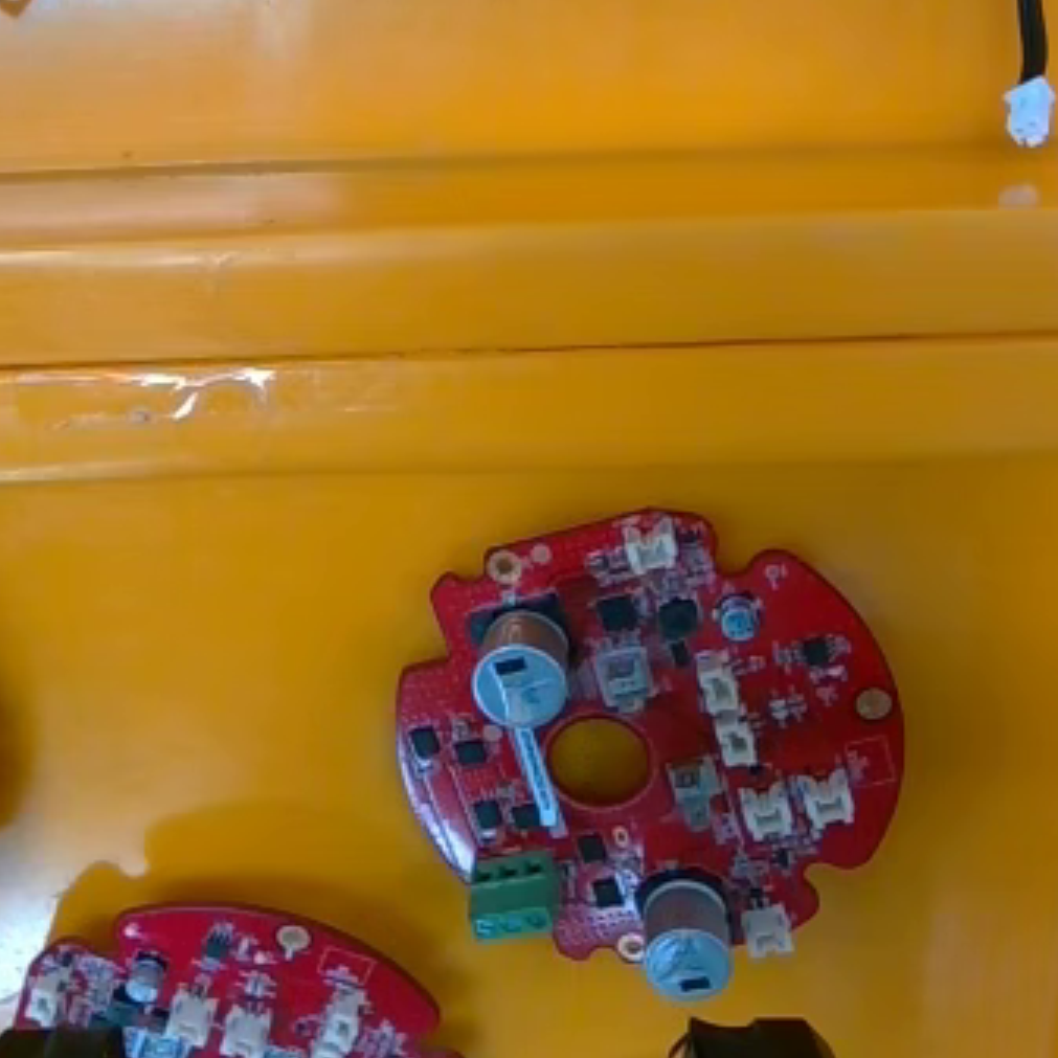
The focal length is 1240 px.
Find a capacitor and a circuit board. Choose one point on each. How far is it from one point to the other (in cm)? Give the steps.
Capacitor: pixel (689, 940), depth ≈ 22.0 cm
Circuit board: pixel (761, 723), depth ≈ 21.9 cm
Gap across the image ≈ 4.1 cm
Depth gap = 22.0 - 21.9 = 0.1 cm
Total distance = √(gap across the image² + depth gap²) = √(4.1² + 0.1²) = 4.1 cm
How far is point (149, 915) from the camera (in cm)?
23.2
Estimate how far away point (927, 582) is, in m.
0.223
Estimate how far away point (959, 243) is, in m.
0.145
